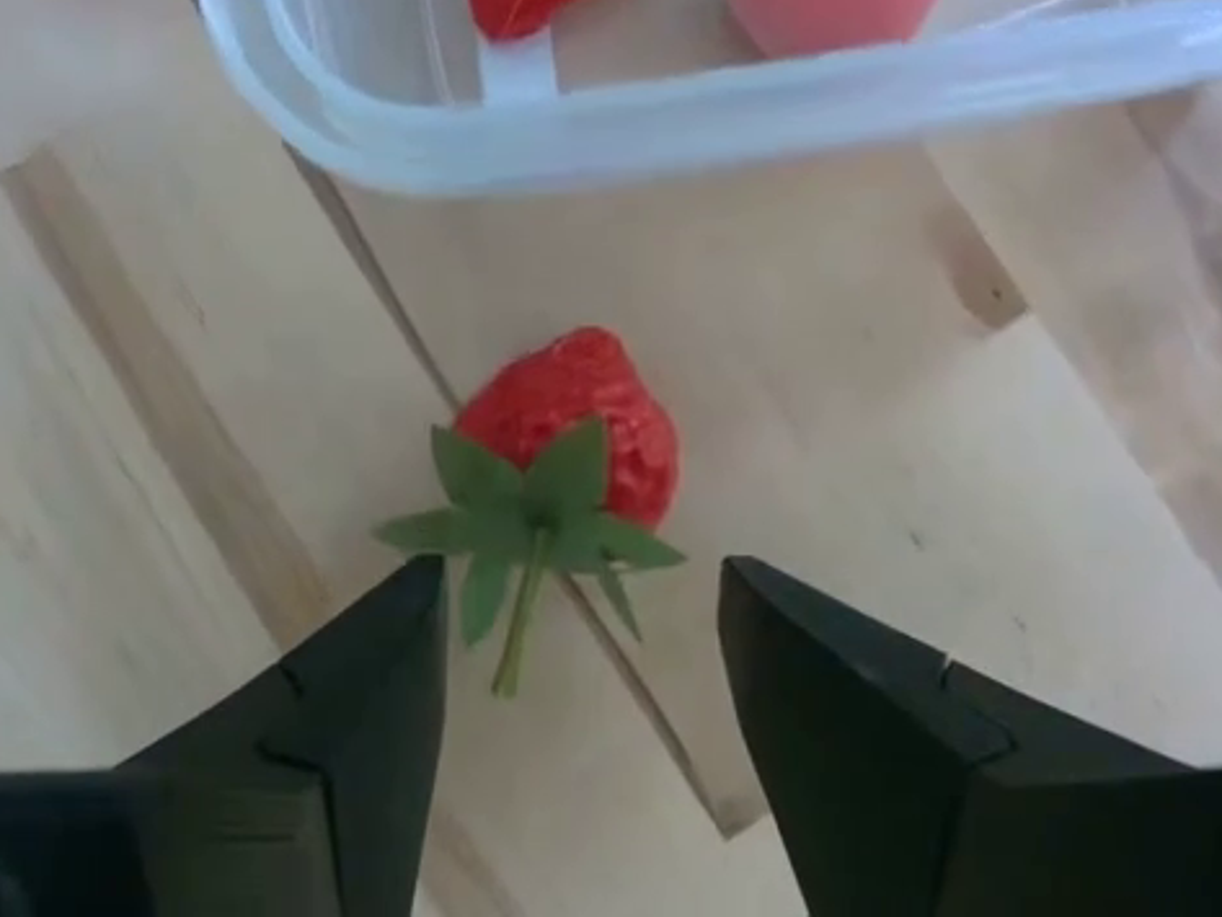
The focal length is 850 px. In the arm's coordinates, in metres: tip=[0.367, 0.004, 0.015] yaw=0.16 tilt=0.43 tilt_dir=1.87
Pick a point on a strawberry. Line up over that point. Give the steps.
Strawberry: pixel (572, 450)
Going straight down, the gripper lands at: (604, 585)
Error right in the image ≈ -0.004 m
Error up in the image ≈ 0.019 m
Image right, in the arm's axes = (cos(yaw), sin(yaw)) = (cos(0.16), sin(0.16)) = (0.987, 0.159)
Image up, in the arm's axes = (-sin(yaw), cos(yaw)) = (-0.159, 0.987)
Move = error right × image right + error up × image up = -0.004 × (0.987, 0.159) + 0.019 × (-0.159, 0.987) = (-0.007, 0.018) m
New position = tip + move = (0.367, 0.004) + (-0.007, 0.018) = (0.360, 0.022) m
Length of the move = √((-0.007)² + 0.018²) = 0.019 m
Lined up before the move (within 0.02 m)? 0.019 < 0.02, so yes
